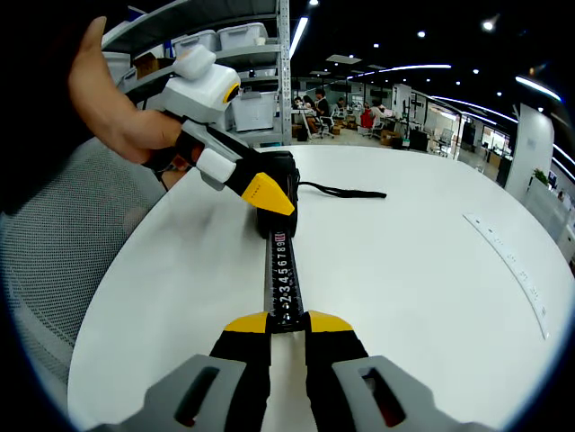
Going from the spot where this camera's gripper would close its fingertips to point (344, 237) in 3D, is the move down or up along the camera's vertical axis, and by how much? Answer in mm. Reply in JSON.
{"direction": "up", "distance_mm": 46}

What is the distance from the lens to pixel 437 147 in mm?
3794

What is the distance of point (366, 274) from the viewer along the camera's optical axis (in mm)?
171

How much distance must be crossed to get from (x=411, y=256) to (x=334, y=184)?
0.631 ft

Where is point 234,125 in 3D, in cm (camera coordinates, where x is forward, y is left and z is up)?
(125.5, 43.0, 74.0)

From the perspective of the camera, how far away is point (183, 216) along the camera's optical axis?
0.261 metres

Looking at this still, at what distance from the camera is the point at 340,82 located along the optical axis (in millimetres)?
4860

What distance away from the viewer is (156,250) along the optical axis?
19.8 cm

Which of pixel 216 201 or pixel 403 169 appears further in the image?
pixel 403 169

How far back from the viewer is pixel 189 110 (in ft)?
0.452

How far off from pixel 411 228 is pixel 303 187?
18.9 centimetres

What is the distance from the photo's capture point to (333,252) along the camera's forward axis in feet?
0.643

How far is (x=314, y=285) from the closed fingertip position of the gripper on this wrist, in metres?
0.041

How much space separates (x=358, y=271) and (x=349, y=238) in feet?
0.159

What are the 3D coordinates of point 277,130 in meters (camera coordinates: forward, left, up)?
(1.089, 0.087, 0.579)

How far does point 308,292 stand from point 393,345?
0.087m

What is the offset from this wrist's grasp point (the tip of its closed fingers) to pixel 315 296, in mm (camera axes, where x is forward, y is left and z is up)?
(28, -17, 0)

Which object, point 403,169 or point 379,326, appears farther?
point 403,169

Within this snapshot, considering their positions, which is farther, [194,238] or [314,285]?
[194,238]

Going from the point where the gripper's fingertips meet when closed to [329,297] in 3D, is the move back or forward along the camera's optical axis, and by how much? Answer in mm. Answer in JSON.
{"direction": "forward", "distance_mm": 27}

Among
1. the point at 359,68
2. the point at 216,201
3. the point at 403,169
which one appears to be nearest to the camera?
the point at 216,201

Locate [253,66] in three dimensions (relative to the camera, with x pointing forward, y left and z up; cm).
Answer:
(107.8, 28.8, 121.6)

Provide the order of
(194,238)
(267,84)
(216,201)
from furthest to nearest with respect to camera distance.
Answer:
(267,84), (216,201), (194,238)

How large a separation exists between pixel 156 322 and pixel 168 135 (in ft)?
0.578

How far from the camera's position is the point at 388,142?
3816mm

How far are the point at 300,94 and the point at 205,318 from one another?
614.1 centimetres

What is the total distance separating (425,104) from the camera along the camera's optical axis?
4.062 metres
